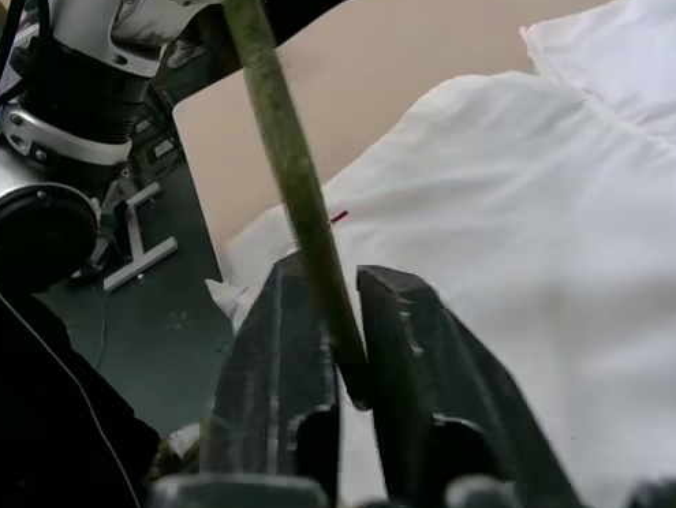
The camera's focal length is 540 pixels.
Prompt: Less than 31mm between the lens and the surface at column 478, row 366? (Y/N)
Response: N

Prompt: How far does the camera sit from the surface at column 398, row 58?
Response: 480mm

Prompt: Which is closer: the surface at column 515, row 30, the surface at column 316, row 197?
Response: the surface at column 316, row 197

